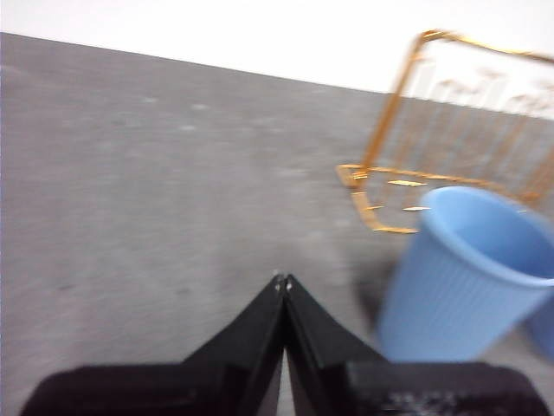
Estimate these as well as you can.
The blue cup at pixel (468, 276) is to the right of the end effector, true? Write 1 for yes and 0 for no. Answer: 1
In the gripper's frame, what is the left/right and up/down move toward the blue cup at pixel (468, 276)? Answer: Right: 9.3cm, down: 3.0cm.
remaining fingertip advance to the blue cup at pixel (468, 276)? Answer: Approx. 6.0cm.
